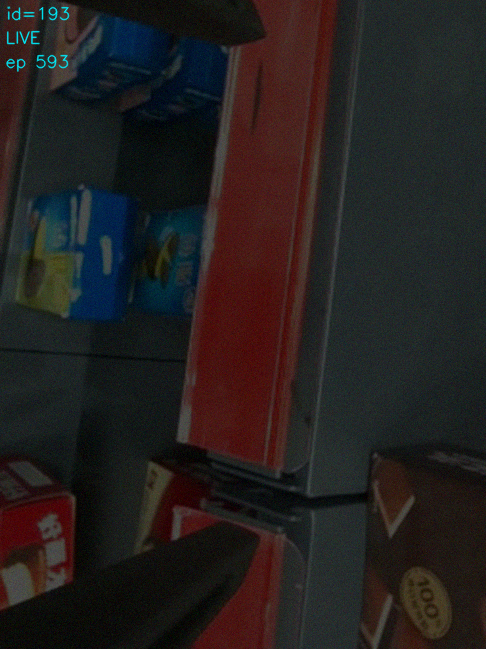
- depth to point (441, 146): 23.9 centimetres
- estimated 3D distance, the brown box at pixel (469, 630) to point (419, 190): 14.3 centimetres
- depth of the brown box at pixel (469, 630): 19.7 centimetres
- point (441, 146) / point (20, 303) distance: 38.5 centimetres
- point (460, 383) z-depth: 25.5 centimetres
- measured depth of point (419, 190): 23.3 centimetres
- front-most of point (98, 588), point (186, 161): Point (98, 588)
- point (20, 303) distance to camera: 51.7 centimetres
